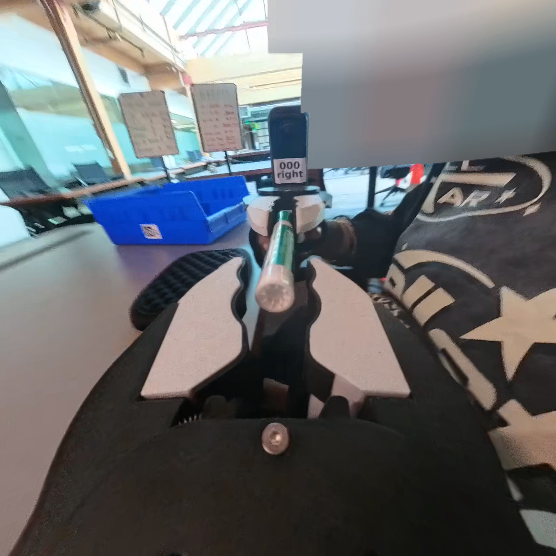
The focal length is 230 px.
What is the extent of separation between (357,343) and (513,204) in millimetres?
160

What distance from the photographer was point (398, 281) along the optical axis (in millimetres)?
222

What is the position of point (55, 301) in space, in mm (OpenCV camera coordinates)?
(-312, 34, 328)

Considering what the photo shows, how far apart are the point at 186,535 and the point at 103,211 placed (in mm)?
593

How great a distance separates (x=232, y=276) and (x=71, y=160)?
21.239 feet

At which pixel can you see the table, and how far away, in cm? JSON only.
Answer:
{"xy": [60, 316], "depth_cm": 29.3}

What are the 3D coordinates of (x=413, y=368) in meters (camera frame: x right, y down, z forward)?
(0.039, 0.026, 0.068)

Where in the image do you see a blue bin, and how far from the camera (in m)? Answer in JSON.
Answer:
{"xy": [168, 210], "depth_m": 0.437}

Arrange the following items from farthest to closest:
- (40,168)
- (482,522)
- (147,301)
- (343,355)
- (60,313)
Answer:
(40,168) → (60,313) → (147,301) → (343,355) → (482,522)

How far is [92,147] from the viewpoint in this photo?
4966 mm

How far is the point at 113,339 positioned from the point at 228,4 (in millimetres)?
7277

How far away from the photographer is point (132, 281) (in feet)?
1.176

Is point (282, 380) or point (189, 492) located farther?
point (282, 380)

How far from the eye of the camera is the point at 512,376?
0.349 feet

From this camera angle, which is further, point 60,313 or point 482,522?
point 60,313

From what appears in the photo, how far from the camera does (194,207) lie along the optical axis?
0.414 meters

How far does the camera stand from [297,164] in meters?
0.277

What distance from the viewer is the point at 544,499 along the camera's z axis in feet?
0.302

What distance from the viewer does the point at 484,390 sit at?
0.118 metres
